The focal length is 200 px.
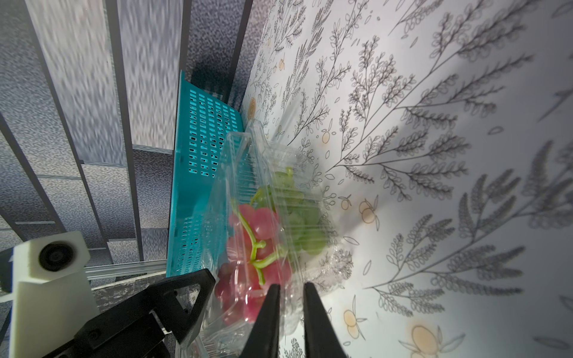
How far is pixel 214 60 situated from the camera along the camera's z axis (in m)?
0.37

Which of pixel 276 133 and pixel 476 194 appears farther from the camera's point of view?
pixel 276 133

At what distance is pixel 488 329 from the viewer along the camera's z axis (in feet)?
0.25

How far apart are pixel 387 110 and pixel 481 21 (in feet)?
0.15

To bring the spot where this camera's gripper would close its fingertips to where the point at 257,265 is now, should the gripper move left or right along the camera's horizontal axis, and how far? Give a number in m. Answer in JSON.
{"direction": "left", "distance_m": 0.020}

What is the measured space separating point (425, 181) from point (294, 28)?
0.692 ft

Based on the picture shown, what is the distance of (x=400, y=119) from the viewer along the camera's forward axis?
111 millimetres

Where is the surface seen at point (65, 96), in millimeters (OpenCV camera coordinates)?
(-404, -141, 361)

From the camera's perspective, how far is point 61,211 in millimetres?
545

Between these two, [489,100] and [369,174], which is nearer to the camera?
[489,100]

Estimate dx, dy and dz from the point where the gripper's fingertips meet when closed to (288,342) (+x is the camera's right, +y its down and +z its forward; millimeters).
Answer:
(-2, 97, 101)

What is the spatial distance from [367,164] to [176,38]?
15.00 inches

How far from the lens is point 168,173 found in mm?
543

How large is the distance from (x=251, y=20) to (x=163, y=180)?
43.7 cm

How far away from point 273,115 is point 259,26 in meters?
0.19

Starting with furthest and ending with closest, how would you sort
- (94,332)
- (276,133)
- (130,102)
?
1. (130,102)
2. (276,133)
3. (94,332)

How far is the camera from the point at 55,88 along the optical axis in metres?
0.35

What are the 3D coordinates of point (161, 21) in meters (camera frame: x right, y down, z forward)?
(-0.204, -0.236, 0.320)

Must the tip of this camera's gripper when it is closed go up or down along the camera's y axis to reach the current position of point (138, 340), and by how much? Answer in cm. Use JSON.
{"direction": "down", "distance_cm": 7.6}

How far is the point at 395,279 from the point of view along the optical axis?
10.7 centimetres

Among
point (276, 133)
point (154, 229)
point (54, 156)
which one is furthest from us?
point (154, 229)

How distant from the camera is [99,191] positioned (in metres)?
0.53

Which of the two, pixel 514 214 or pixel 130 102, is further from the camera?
pixel 130 102

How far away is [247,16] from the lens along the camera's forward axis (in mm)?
333

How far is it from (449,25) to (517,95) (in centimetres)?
4.4

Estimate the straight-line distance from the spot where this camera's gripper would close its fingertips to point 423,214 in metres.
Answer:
0.07

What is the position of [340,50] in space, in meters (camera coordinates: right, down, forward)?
(0.040, -0.094, 0.155)
